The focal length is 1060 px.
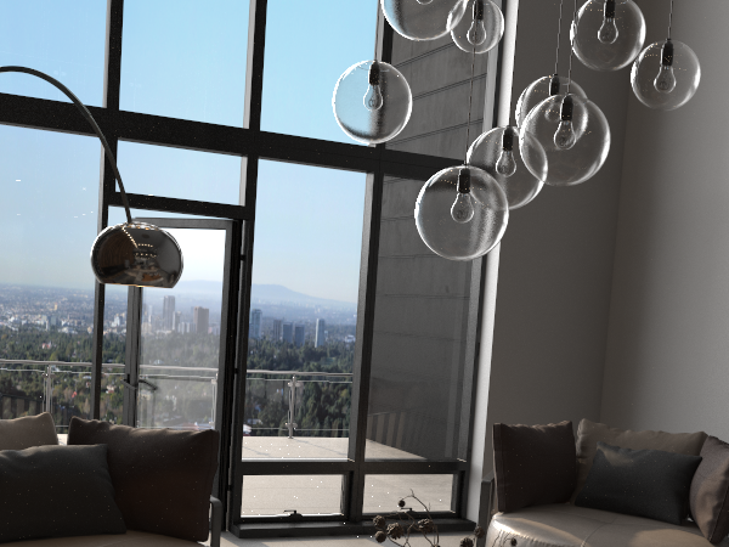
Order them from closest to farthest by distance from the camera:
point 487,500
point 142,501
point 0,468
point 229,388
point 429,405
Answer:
point 0,468 < point 142,501 < point 487,500 < point 229,388 < point 429,405

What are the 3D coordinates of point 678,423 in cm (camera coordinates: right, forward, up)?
(205, 684, -98)

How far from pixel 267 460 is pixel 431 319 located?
1506mm

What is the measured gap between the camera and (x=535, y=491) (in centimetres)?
594

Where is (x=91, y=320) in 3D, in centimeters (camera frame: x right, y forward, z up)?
(-162, 639, -28)

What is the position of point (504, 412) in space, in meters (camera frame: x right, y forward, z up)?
(0.97, 7.26, -0.96)

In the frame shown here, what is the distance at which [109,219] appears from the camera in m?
23.0

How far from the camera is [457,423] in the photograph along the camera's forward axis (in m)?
7.42

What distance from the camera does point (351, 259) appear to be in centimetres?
709

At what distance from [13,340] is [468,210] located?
427 centimetres

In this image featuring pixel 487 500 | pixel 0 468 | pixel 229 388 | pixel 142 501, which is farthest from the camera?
pixel 229 388

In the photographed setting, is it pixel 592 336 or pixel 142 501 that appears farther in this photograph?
pixel 592 336

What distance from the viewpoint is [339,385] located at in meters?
7.05

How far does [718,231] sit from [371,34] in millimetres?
2553

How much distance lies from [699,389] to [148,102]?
3832 millimetres

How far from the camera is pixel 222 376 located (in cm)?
669

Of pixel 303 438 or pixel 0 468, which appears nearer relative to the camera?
pixel 0 468

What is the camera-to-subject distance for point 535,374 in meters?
7.37

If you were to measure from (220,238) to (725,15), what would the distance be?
3457 mm

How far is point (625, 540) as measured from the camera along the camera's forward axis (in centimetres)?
522

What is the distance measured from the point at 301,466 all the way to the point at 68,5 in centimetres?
306

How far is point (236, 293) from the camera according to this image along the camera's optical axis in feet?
22.2
